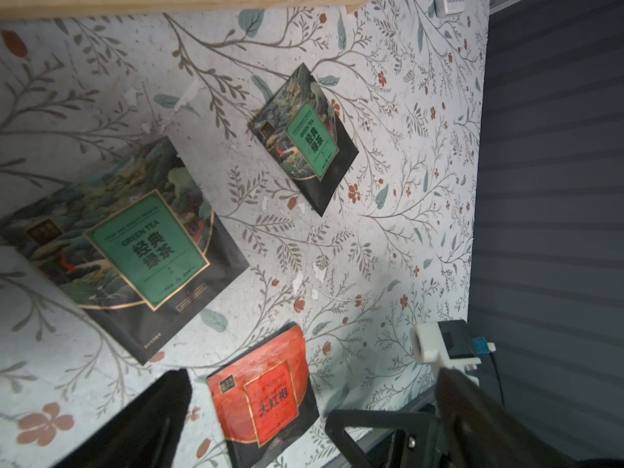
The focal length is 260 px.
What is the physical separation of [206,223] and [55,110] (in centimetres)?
8.2

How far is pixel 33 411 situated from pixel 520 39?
81.7 cm

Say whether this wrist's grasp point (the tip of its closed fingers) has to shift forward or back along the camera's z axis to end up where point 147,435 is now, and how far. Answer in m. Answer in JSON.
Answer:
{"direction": "back", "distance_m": 0.021}

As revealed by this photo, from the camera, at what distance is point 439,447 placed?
0.19 metres

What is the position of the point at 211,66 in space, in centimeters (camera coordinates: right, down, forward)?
(-6.3, -9.8, 16.3)

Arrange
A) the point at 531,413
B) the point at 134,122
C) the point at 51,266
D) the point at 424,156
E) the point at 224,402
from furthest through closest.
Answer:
1. the point at 531,413
2. the point at 424,156
3. the point at 224,402
4. the point at 134,122
5. the point at 51,266

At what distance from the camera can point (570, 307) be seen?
45.6cm

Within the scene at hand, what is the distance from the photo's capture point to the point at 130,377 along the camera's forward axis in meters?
0.14

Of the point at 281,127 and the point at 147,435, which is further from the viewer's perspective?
the point at 281,127

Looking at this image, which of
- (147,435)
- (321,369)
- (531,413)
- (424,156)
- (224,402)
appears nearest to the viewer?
(147,435)

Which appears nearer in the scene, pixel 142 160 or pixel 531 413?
pixel 142 160

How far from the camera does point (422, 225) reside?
36.8 centimetres

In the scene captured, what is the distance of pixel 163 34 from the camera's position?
14.4 centimetres

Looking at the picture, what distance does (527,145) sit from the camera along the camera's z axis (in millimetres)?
512

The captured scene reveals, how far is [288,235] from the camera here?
21.0 cm

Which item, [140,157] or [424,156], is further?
[424,156]

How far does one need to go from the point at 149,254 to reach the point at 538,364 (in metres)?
0.64

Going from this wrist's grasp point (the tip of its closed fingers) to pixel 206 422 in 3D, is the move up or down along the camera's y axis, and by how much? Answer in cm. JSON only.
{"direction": "down", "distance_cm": 6.6}

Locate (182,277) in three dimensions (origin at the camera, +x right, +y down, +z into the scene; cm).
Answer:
(-7.6, 2.4, 15.4)

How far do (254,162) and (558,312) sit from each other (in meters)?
0.58

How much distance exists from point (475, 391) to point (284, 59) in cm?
22.0

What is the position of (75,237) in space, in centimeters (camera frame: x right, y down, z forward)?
(-11.0, 0.1, 12.1)

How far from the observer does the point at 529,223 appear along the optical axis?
1.650 ft

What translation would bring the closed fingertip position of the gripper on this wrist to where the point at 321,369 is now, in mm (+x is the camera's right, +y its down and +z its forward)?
(10, 67, 149)

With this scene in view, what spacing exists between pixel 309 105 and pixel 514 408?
63.9cm

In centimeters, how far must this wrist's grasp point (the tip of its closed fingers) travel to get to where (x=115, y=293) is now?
10.9

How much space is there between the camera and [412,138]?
338 mm
